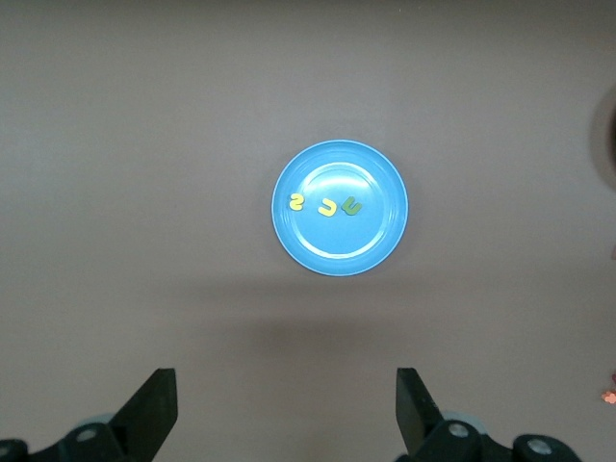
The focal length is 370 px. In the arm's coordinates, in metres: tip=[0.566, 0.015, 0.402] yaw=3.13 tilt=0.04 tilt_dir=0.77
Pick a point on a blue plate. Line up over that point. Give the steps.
Blue plate: pixel (341, 201)
Where the gripper would land: (311, 246)
Error right in the image ≈ 0.046 m
Error up in the image ≈ 0.067 m
Image right, in the arm's axes = (cos(yaw), sin(yaw)) = (cos(3.13), sin(3.13)) = (-1.000, 0.012)
Image up, in the arm's axes = (-sin(yaw), cos(yaw)) = (-0.012, -1.000)
Move = error right × image right + error up × image up = 0.046 × (-1.000, 0.012) + 0.067 × (-0.012, -1.000) = (-0.047, -0.066) m
New position = tip + move = (0.566, 0.015) + (-0.047, -0.066) = (0.519, -0.051) m
Distance to move = √((-0.047)² + (-0.066)²) = 0.081 m
Lined up before moving (within 0.02 m)? 0.081 ≥ 0.02, so no
